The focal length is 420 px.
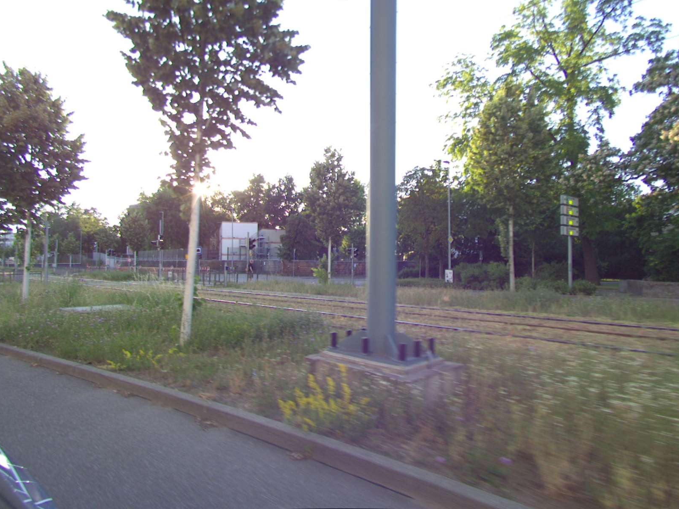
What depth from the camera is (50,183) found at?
12687 mm

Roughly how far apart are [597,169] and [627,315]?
50.1 feet

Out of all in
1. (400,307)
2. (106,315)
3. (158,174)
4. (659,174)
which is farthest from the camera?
(659,174)

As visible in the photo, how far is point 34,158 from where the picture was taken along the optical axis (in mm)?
12826

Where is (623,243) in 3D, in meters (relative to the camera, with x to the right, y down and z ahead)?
(34.34, -1.28, 50.64)

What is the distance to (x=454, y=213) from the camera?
34.1 meters

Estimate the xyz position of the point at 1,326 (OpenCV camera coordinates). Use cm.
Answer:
(-586, 121, 744)

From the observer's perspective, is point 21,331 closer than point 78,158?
Yes

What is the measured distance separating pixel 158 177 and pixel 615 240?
5621 cm

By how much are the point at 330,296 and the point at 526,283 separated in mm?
7655

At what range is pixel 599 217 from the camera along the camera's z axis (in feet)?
96.6

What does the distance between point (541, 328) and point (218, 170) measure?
269 inches

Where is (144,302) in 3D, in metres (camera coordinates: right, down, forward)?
(-4.69, 1.12, 10.25)

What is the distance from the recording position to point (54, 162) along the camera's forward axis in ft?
41.3

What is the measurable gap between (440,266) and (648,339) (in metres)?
35.5

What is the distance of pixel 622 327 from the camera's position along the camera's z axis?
8597 mm

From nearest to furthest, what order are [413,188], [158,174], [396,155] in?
[396,155]
[158,174]
[413,188]

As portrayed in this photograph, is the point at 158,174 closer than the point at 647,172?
Yes

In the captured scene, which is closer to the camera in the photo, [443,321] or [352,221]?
[443,321]

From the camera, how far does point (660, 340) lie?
6.94m

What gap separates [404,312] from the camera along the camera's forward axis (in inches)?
446

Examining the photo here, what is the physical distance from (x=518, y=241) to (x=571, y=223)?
2117cm

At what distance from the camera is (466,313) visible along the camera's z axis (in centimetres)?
1115
